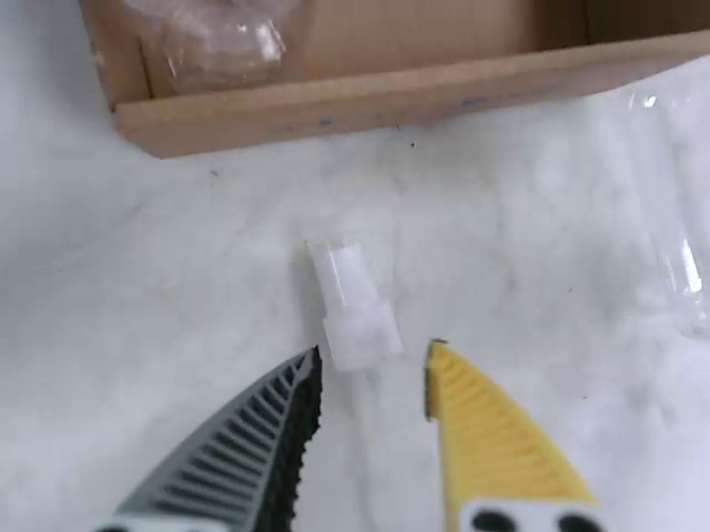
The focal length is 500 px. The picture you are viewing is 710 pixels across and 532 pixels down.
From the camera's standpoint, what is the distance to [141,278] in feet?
0.570

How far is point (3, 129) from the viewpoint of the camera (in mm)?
162

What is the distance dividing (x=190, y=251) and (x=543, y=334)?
138 millimetres

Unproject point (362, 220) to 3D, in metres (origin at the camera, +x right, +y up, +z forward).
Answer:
(0.002, 0.018, 0.184)

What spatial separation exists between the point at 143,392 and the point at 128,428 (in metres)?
0.013

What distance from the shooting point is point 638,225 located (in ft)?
0.661

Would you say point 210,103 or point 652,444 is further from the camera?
point 652,444

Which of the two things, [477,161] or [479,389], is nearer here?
[479,389]

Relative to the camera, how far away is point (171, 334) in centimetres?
17.7

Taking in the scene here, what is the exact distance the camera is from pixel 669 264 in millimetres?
206

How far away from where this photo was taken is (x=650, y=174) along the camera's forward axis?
0.658 ft

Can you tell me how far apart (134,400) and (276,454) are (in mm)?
105

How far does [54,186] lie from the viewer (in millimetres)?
166

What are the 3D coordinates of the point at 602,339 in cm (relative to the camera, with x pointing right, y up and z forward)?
(10.0, -2.8, 20.4)

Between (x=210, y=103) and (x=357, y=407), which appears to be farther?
(x=357, y=407)

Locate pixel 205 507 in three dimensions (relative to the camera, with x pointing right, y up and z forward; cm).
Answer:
(-2.4, -3.8, 8.1)

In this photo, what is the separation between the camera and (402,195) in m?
0.185

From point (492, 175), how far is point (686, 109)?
86 millimetres

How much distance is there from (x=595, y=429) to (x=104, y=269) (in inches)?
7.80

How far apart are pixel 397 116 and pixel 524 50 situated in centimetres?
6.3

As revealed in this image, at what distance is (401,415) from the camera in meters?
0.191
